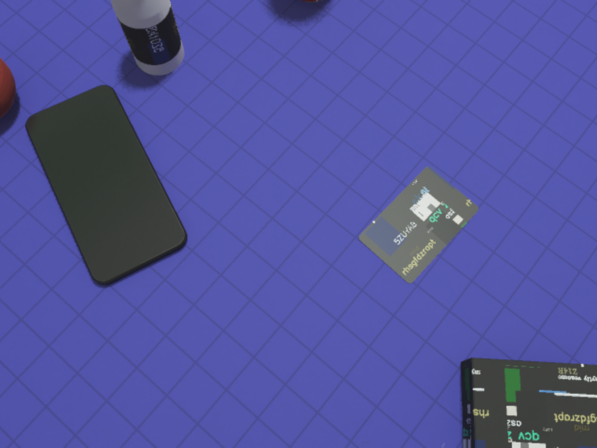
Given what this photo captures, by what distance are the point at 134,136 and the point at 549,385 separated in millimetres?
359

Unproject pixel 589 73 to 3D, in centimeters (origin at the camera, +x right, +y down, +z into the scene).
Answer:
(25.1, -13.0, 51.1)

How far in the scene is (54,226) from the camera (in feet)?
1.513

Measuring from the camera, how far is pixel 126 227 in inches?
17.83

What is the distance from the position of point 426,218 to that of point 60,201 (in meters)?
0.285

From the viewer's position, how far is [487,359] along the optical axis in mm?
402

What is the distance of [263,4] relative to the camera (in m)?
0.531

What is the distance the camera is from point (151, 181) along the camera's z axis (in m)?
0.465

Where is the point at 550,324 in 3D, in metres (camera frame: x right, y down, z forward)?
(0.188, 0.075, 0.440)

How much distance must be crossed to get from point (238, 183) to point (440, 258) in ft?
0.555

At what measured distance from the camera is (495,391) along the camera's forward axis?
39.5 cm

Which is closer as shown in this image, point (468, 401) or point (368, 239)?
point (468, 401)

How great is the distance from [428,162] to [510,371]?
0.574 ft

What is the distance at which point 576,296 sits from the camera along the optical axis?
44.7cm

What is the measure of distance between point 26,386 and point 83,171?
0.165 m

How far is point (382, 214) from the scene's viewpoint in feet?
1.529

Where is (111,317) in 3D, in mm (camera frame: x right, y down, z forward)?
(-138, 69, 439)

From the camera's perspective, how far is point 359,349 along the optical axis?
1.420ft

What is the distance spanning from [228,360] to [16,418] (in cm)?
15.1
